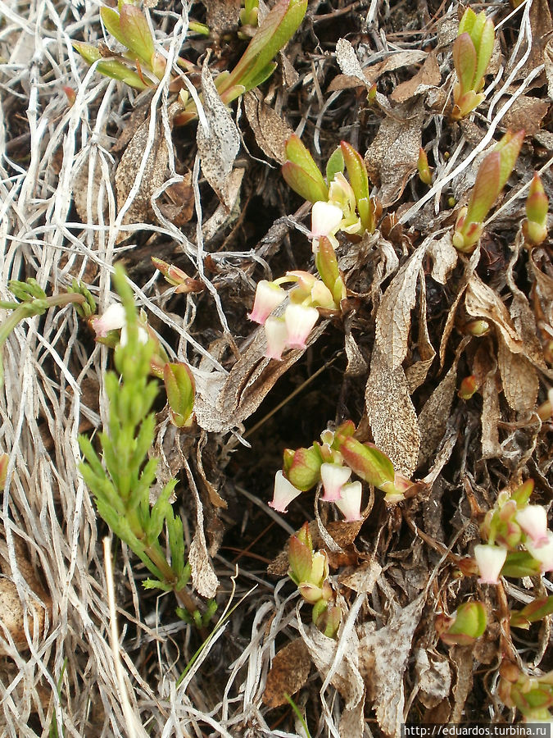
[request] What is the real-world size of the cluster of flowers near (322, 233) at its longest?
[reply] Around 26 millimetres long.
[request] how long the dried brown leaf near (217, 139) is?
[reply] 20 millimetres or so.
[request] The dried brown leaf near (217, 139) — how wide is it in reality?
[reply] About 5 millimetres across.
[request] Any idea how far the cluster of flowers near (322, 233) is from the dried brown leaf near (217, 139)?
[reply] Looks like 23 millimetres.
